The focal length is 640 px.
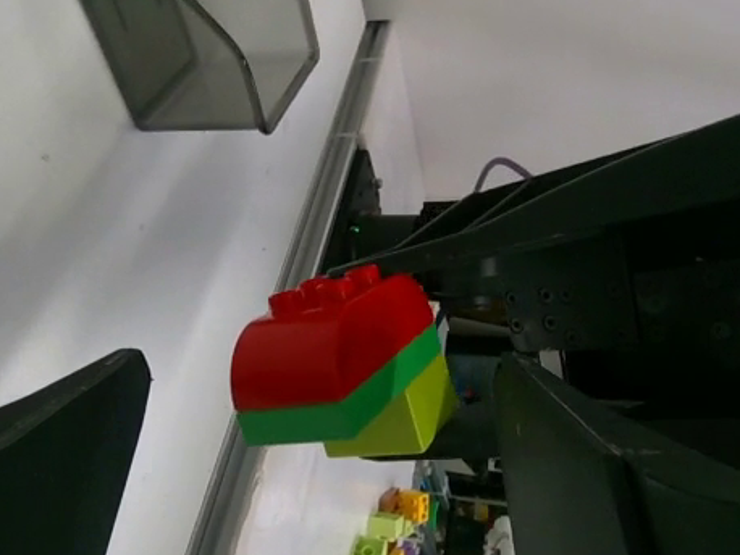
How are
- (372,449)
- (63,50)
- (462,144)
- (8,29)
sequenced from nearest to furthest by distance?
(372,449) < (8,29) < (63,50) < (462,144)

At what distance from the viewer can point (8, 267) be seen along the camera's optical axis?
0.21 metres

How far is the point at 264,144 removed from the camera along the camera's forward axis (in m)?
0.41

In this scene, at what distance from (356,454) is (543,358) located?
83 mm

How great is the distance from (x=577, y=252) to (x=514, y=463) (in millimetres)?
103

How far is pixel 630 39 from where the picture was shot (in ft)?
2.20

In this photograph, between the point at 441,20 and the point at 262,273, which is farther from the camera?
the point at 441,20

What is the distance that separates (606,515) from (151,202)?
0.25 m

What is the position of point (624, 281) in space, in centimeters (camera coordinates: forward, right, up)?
(20.1, 7.9, -0.1)

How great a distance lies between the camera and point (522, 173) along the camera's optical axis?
83.4 centimetres

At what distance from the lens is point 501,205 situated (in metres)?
0.20

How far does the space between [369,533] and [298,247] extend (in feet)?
1.20

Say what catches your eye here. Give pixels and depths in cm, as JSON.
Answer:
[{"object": "grey tub", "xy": [220, 50], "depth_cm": 24.0}]

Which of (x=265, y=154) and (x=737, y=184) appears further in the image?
(x=265, y=154)

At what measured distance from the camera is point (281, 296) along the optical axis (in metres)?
0.16

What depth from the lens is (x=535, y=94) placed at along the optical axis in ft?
2.42

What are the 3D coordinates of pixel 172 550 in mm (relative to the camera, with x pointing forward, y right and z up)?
(310, -100, -139)

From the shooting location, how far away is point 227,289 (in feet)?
1.19
